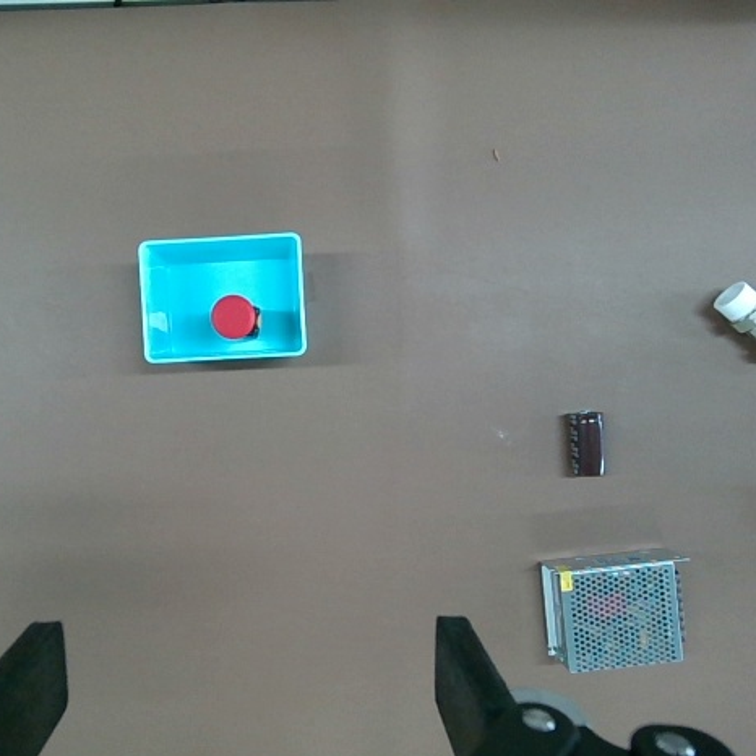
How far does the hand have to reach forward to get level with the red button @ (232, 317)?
About 39.3 centimetres.
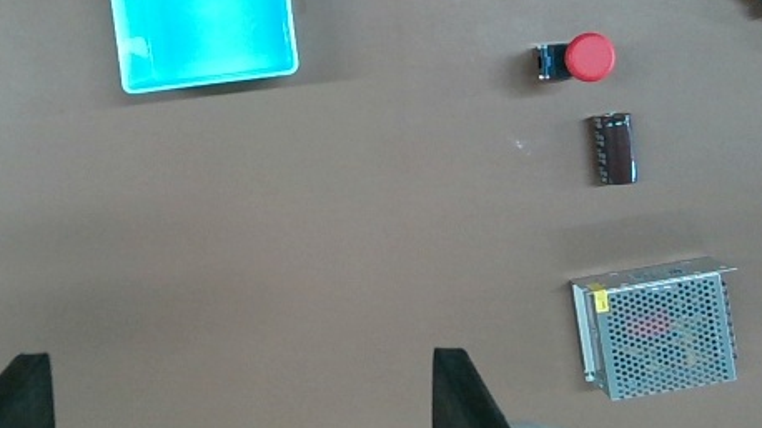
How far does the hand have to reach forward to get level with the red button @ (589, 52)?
About 34.6 centimetres.
